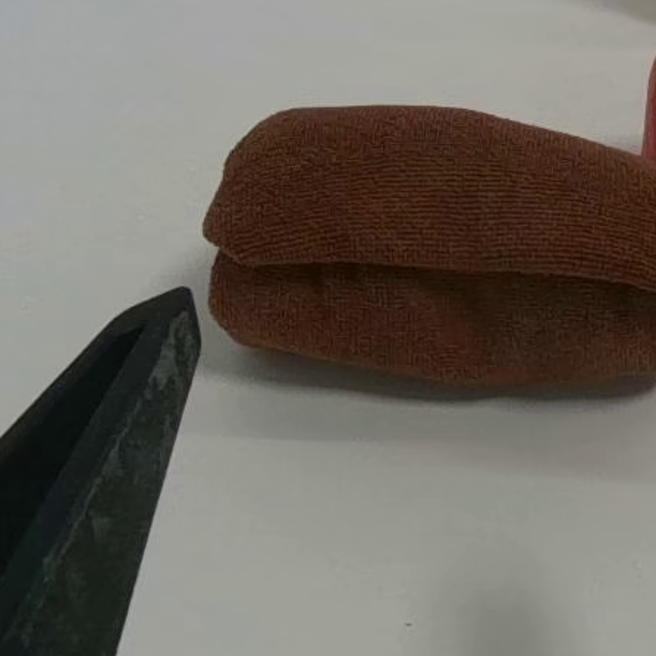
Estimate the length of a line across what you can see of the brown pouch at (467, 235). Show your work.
True size ≈ 6.7 cm
Edge pixels: (440, 380), (491, 116)
Apparent size = sqrt((491 - 440)^2 + (380 - 116)^2) = 269 px
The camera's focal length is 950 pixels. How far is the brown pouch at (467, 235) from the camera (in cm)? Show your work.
Depth = focal length * true size / apparent size = 950 * 6.7 / 269 = 23.7 cm
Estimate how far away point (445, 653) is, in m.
0.200
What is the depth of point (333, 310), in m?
0.231
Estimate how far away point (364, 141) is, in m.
0.223
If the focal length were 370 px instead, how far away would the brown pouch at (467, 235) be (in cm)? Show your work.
Depth = focal length * true size / apparent size = 370 * 6.7 / 269 = 9.2 cm
